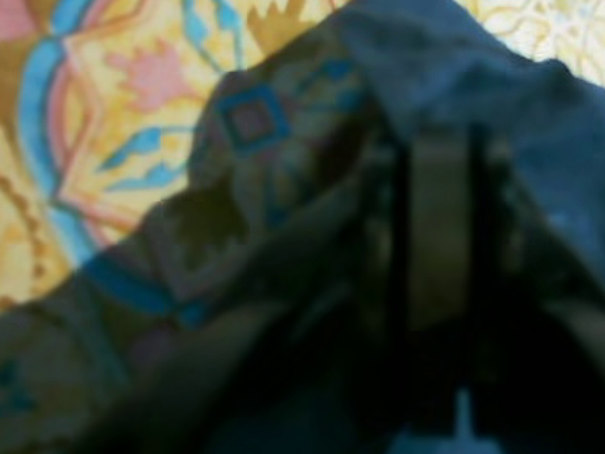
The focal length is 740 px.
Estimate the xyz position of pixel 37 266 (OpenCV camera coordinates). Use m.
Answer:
(-0.050, 0.008, 0.152)

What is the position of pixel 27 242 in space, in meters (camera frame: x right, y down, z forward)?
(-0.051, 0.003, 0.152)

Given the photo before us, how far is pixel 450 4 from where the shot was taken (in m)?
0.173

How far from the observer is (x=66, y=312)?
0.501 feet

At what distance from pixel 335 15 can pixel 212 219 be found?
5.5 cm

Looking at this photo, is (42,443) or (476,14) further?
(476,14)

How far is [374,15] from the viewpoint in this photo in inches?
6.64

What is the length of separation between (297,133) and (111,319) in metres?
0.054

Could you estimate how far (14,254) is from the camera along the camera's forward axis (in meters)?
0.152

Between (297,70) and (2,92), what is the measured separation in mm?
58

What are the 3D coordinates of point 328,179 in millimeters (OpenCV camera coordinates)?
(7, -11, 166)

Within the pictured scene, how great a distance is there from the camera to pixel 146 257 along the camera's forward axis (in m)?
0.156

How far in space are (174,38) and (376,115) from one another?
0.046 metres

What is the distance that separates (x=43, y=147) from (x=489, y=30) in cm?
10.5

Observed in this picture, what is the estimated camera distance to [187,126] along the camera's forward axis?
0.526ft

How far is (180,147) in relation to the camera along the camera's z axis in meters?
0.160

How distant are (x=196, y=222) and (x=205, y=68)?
3.3 cm

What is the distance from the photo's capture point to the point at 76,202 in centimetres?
15.5

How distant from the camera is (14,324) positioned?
15.1cm
